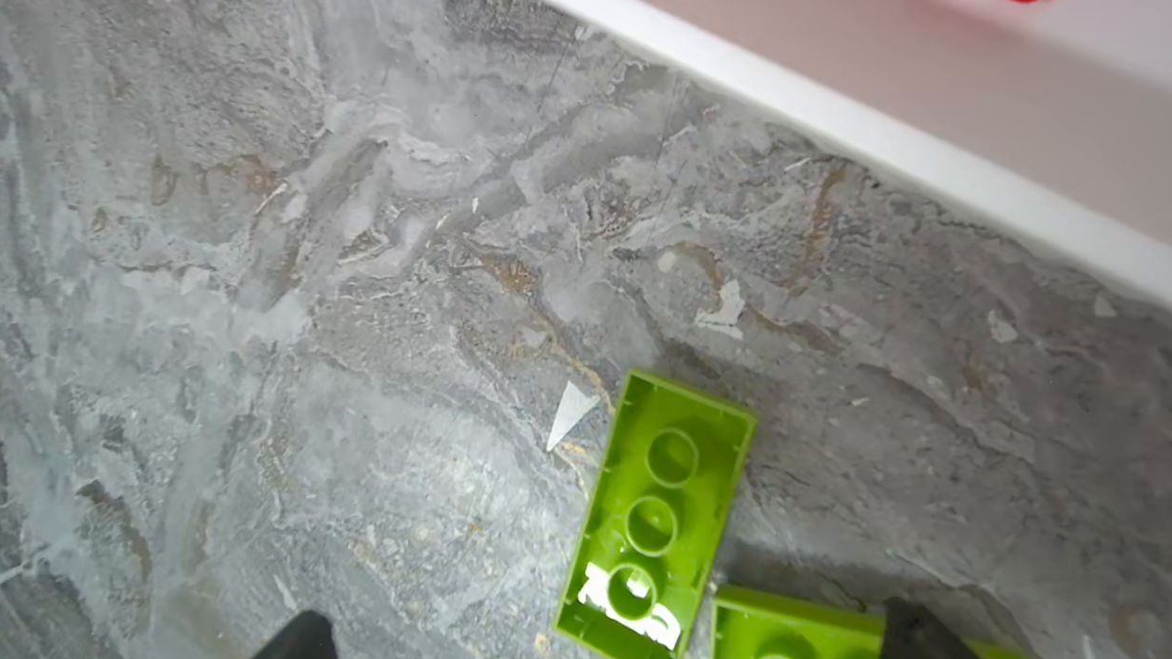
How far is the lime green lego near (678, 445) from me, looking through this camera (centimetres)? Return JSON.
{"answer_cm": 15.0}

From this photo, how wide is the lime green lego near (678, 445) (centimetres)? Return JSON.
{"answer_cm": 3.1}

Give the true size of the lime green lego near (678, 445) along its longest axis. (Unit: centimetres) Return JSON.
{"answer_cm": 6.3}

